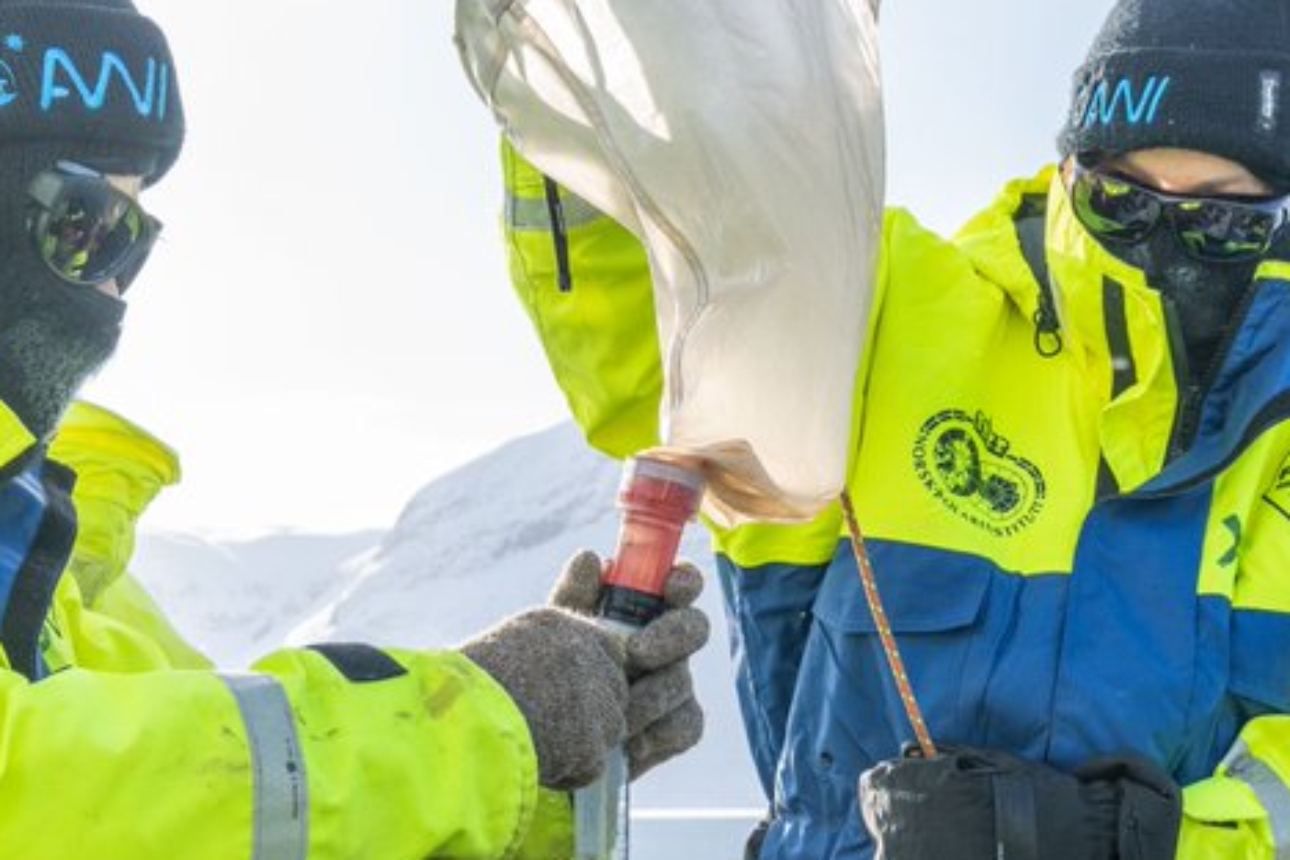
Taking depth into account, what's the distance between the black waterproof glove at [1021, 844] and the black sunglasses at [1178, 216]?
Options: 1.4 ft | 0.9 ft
1.4 ft
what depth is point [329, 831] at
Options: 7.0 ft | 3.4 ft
3.4 ft
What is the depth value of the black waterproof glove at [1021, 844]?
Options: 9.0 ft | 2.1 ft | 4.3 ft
4.3 ft
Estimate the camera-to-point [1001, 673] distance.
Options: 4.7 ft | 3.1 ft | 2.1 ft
4.7 ft
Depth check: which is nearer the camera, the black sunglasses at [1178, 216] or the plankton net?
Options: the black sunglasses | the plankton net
the plankton net
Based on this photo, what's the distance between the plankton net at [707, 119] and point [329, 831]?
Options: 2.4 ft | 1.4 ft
1.4 ft
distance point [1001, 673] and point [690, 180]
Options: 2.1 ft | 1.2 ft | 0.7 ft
1.2 ft
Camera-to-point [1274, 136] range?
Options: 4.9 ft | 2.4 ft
4.9 ft
